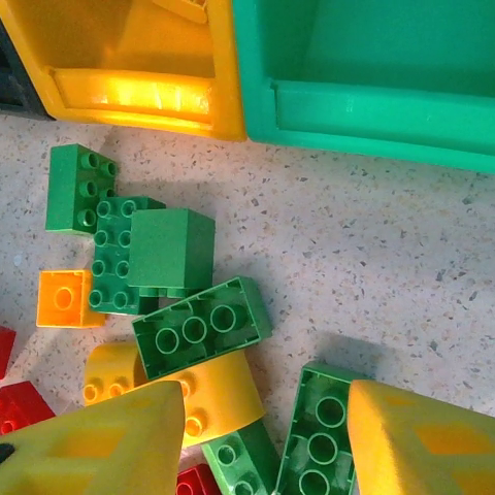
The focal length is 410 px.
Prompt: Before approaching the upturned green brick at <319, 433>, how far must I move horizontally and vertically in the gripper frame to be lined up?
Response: In the gripper frame, pointing the fingers straight at the upturned green brick at <319, 433> calls for a shift of 2.4 centimeters right and 7.3 centimeters down.

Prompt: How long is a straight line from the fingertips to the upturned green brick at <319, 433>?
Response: Right now, the upturned green brick at <319, 433> is 9.2 centimeters from the gripper tips.

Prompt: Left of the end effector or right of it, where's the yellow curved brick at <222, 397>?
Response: Relative to the end effector, the yellow curved brick at <222, 397> falls on the left.

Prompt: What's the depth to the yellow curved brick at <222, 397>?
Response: Measured from the camera, the yellow curved brick at <222, 397> is 17.3 centimeters away.

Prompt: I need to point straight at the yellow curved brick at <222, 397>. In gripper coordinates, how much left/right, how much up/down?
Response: The sideways and vertical offset from the gripper's axis to the yellow curved brick at <222, 397> is 1.8 centimeters left and 6.0 centimeters down.

